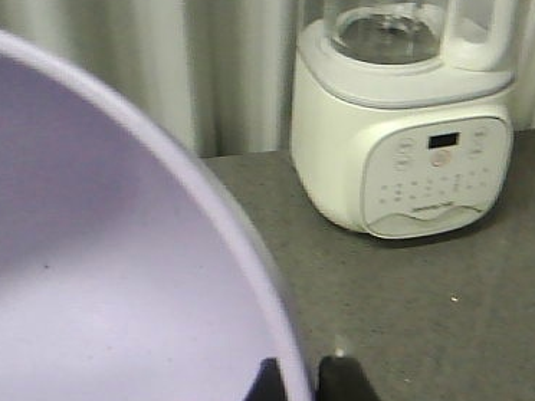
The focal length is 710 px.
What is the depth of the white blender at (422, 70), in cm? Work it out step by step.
Physical size ≈ 21.5 cm
Endpoints: (298, 58), (512, 79)
Size in the image = √((512 - 298)² + (79 - 58)²) = 215 px
Distance from the camera = focal length · physical size / size in the image = 710 · 21.5 / 215 = 71.0 cm
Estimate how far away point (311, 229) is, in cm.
79.7
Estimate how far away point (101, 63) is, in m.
0.796
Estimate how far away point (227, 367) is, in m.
0.149
